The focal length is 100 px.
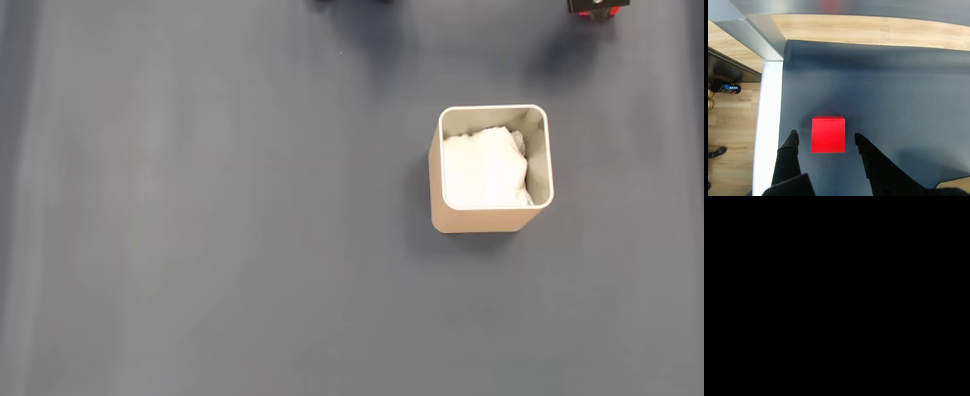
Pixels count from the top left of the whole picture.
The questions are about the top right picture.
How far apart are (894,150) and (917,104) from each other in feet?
0.315

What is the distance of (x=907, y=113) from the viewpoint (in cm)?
18.8

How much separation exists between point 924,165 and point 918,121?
0.077 metres

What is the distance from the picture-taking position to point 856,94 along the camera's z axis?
18.8cm

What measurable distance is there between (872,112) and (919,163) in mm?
124

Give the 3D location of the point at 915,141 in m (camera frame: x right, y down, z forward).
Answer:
(0.145, 0.080, 0.183)

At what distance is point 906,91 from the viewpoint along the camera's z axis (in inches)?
7.58

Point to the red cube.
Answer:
(828,134)

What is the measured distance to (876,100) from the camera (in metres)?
0.189

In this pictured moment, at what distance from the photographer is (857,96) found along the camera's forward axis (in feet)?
0.617

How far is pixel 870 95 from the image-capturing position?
18.9cm

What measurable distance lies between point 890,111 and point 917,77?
8.7 cm

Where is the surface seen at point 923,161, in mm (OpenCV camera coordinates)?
(158, 115, 180)

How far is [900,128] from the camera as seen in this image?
0.185 m

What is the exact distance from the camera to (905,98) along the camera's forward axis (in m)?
0.191
